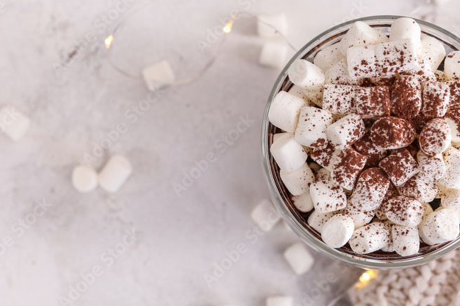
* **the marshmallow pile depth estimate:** 232 millimetres
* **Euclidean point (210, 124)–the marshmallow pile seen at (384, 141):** 119 millimetres
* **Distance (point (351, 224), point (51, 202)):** 167 millimetres
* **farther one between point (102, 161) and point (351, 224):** point (102, 161)
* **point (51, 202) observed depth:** 329 millimetres
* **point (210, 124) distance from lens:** 327 millimetres
